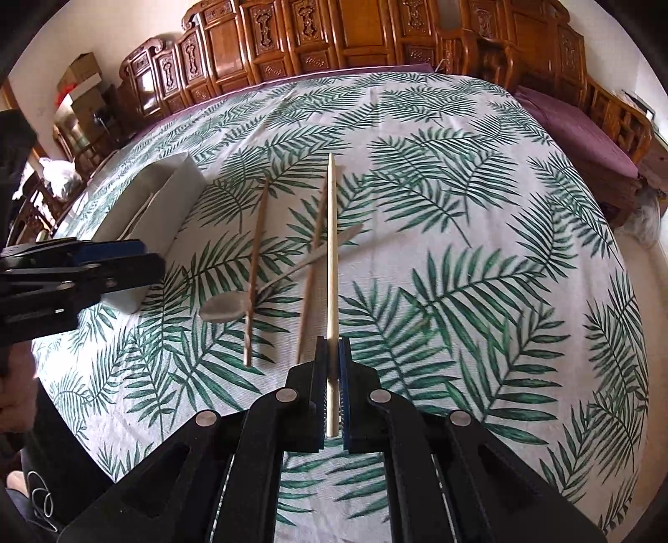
Between the surface at (303, 459) and the surface at (272, 367), the lens is nearest to the surface at (303, 459).
The distance separating the surface at (543, 220) and the surface at (303, 459) is roughly 28 cm.
The surface at (543, 220) appears at a camera distance of 18 cm.
Measured in 3D, the distance from the surface at (405, 153) to the surface at (547, 297) is 21 cm.
In this image, the depth of the surface at (532, 342) is roughly 14 cm.
Measured point to point, the surface at (272, 367) and the surface at (532, 342) are 18 cm apart.
The surface at (547, 297) is at a depth of 15 cm.
